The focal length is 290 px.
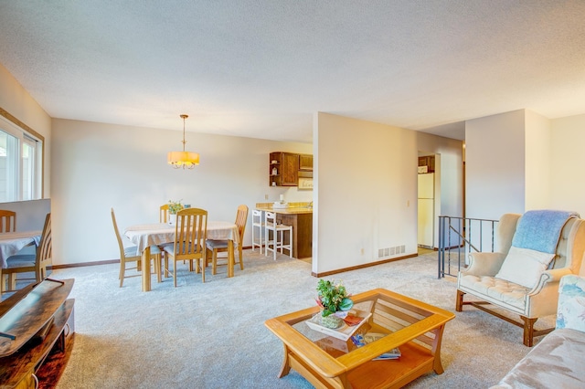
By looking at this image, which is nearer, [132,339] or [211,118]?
[132,339]

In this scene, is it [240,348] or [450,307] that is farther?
[450,307]

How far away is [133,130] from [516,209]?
6.30m

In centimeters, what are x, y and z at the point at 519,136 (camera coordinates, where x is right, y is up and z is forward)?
(328, 84, 416)

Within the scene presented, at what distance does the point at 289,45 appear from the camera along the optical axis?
2275 millimetres

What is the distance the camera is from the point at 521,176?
4.12m

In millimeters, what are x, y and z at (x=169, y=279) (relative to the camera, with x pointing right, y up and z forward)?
(-1744, -1212, 4082)

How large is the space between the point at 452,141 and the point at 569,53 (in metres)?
4.08

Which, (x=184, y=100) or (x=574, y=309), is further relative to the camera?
(x=184, y=100)

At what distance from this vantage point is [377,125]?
5.00 m

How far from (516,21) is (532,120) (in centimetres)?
306

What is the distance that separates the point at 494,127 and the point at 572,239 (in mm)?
2466

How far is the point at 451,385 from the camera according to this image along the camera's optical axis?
6.02ft

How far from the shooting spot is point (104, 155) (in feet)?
16.1

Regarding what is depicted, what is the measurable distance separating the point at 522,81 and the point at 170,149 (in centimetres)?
535

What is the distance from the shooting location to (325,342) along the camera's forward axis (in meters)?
1.81

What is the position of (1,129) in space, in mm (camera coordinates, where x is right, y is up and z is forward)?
(-2414, 542, 2387)

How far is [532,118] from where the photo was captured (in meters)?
4.25

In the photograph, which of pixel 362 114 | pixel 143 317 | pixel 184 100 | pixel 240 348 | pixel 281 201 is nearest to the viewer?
pixel 240 348

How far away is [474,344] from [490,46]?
2400 mm

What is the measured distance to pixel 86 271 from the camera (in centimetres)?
445

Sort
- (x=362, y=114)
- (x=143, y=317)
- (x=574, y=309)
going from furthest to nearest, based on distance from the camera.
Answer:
(x=362, y=114) > (x=143, y=317) > (x=574, y=309)

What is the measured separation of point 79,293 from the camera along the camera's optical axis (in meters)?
3.50
